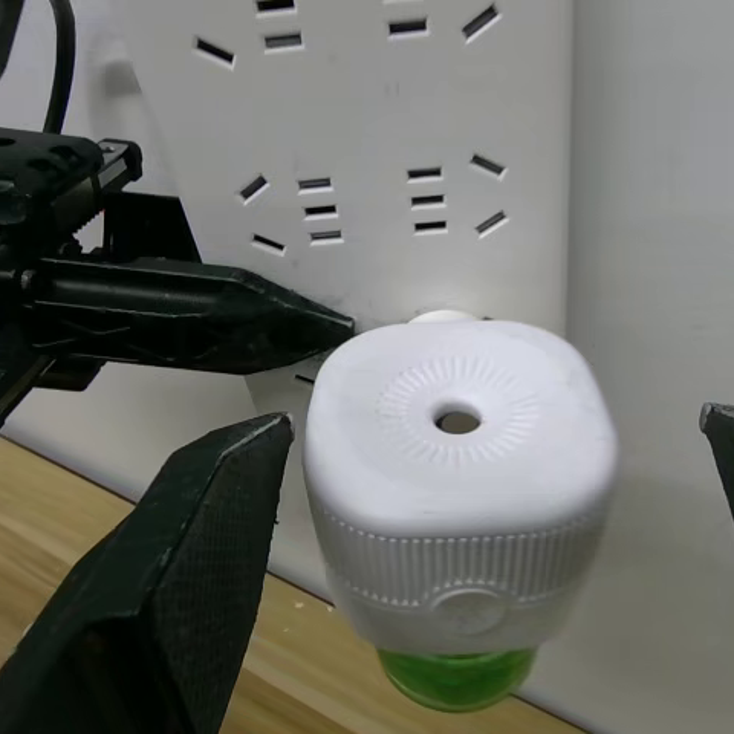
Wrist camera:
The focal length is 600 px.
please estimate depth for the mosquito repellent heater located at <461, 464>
roughly 94 millimeters
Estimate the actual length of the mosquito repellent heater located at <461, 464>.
roughly 81 millimeters
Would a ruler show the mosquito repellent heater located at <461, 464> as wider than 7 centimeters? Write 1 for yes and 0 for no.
0
